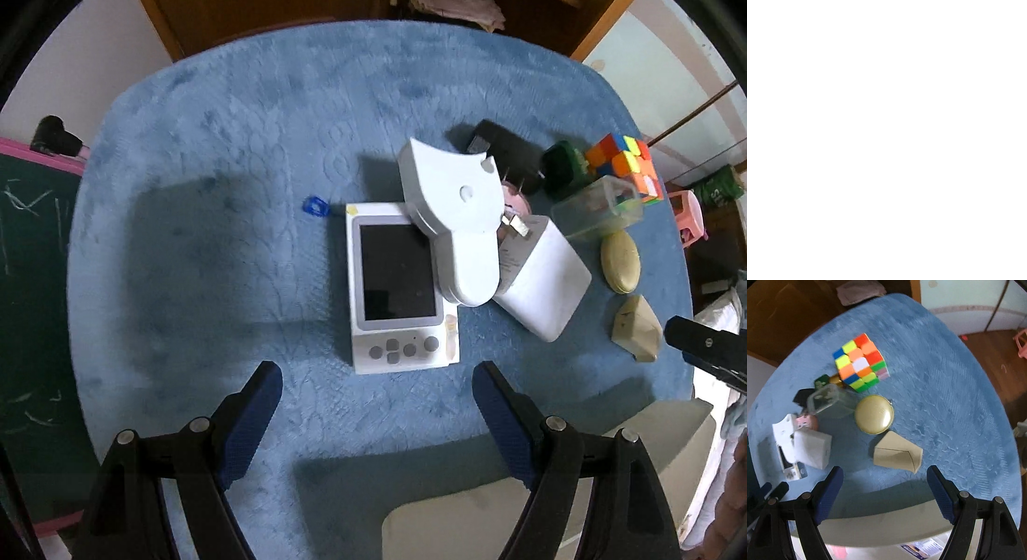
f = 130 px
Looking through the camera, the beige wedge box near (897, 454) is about 15 cm away.
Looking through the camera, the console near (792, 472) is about 19 cm away.
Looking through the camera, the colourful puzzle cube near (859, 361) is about 14 cm away.
